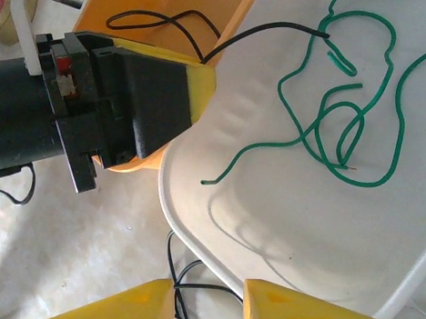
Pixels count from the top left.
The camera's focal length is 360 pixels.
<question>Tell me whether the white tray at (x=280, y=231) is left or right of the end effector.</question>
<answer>right</answer>
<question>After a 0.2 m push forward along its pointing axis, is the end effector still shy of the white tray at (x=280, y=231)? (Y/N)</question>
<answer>N</answer>
